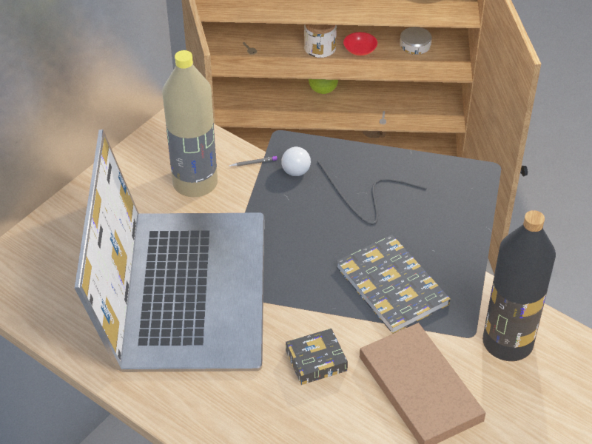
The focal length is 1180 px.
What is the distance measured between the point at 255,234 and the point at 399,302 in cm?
30.6

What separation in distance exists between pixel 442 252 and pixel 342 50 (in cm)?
118.0

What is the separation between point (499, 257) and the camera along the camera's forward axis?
1.86 metres

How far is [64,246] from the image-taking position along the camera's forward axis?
2.17m

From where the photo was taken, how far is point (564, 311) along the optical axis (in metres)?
3.06

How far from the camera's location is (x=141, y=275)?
210.9 centimetres

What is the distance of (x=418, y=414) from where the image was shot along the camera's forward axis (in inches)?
74.40

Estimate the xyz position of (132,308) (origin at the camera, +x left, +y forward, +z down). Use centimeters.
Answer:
(28.5, 205.8, 15.1)

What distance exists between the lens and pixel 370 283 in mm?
2087

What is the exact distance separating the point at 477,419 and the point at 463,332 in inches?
7.42

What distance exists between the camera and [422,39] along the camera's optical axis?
10.445 ft

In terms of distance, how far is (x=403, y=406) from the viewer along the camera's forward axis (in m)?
1.90

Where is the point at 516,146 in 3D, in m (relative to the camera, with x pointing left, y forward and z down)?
(-0.526, 2.814, -0.180)

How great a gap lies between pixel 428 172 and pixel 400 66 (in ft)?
3.00

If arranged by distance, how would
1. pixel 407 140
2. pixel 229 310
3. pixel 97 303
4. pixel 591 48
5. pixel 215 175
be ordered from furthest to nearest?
pixel 591 48, pixel 407 140, pixel 215 175, pixel 229 310, pixel 97 303

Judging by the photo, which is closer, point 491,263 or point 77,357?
point 77,357

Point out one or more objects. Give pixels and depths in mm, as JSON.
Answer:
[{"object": "box", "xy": [422, 385], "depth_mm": 1928}]

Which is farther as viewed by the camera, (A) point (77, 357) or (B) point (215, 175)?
(B) point (215, 175)
